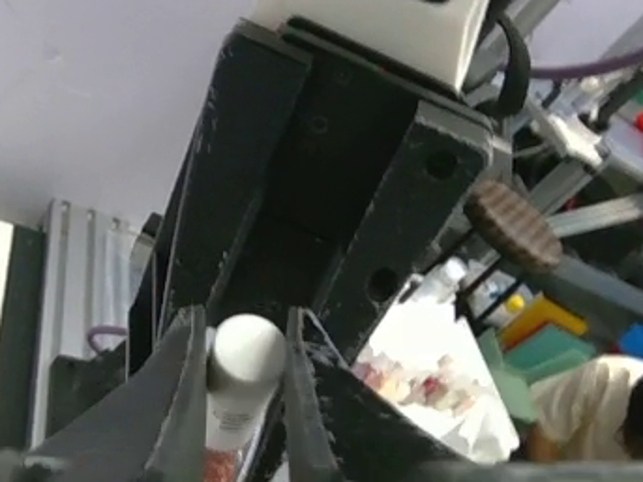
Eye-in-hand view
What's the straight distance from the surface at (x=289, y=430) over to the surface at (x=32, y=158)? 696 mm
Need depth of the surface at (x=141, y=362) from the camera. 215 mm
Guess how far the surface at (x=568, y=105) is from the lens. 2378 mm
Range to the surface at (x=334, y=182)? 203 mm
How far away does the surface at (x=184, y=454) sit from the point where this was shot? 88 mm
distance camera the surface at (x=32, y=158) 736 mm
